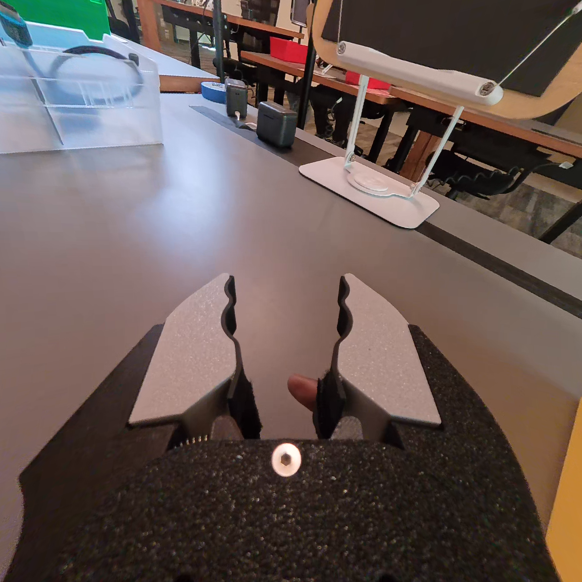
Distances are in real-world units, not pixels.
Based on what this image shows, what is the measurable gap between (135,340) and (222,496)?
161mm

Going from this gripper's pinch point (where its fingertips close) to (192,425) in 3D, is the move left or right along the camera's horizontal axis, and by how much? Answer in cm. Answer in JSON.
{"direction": "left", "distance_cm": 2.4}

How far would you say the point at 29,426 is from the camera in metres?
0.130

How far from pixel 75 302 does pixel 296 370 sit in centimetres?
17.3

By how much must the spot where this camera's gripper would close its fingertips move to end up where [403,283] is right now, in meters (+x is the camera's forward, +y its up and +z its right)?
(0.127, 0.000, 0.127)

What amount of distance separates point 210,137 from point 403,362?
0.539 meters

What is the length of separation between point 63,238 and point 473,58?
459mm

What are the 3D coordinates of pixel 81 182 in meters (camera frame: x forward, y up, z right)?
(0.290, 0.130, -0.249)

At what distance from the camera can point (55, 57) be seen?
274mm

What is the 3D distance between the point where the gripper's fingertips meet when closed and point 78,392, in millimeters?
142

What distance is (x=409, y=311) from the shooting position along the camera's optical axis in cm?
24.3

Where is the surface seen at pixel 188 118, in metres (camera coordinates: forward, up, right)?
(0.515, 0.363, -0.215)

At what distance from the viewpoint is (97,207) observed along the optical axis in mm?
265

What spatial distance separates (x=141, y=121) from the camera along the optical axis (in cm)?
37.6

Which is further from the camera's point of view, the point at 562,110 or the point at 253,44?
the point at 253,44

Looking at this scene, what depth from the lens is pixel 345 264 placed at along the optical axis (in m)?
0.276

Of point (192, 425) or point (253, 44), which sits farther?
point (253, 44)

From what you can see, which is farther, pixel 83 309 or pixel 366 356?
pixel 83 309

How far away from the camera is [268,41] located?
6.710 ft

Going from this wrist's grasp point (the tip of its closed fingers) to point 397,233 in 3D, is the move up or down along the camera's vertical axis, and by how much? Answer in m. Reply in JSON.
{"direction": "up", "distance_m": 0.073}

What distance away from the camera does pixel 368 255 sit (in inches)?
11.60

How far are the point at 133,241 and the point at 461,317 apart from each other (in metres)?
0.337

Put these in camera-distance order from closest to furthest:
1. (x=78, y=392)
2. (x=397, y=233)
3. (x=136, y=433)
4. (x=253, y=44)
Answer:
1. (x=136, y=433)
2. (x=78, y=392)
3. (x=397, y=233)
4. (x=253, y=44)

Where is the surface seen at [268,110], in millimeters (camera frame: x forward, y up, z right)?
(465, 344, -42)

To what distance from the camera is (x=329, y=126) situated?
2.353 m

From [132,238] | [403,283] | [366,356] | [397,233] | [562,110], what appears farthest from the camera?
[562,110]

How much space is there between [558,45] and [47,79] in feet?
1.761
